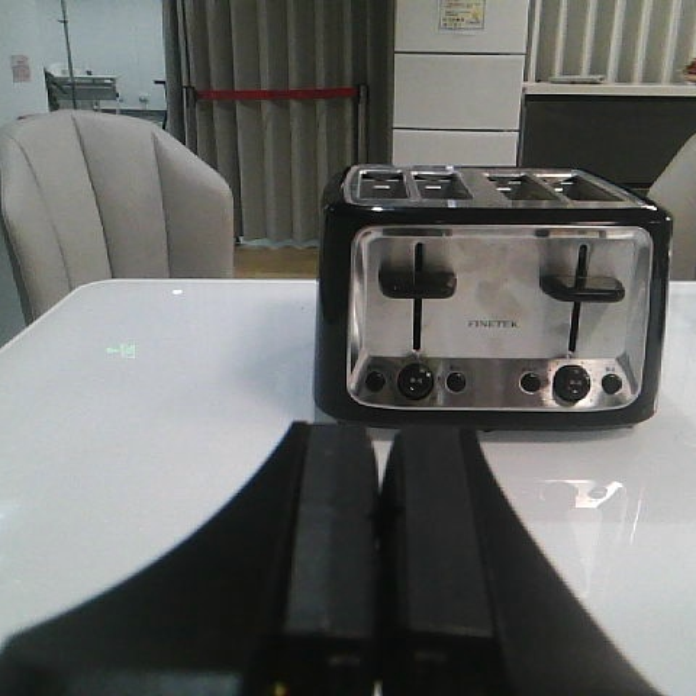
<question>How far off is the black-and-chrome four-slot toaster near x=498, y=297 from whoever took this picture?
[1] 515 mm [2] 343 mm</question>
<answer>[1]</answer>
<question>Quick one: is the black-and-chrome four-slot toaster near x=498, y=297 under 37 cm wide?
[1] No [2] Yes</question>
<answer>[2]</answer>
